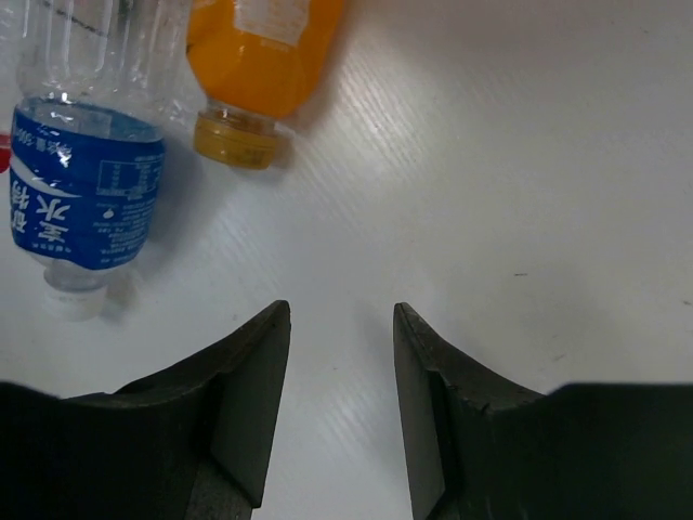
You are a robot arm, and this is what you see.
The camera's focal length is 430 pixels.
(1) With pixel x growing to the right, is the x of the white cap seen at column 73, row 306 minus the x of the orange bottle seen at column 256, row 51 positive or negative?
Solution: negative
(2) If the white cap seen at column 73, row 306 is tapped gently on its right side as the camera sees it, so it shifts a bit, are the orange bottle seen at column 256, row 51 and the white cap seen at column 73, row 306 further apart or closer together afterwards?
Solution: further apart
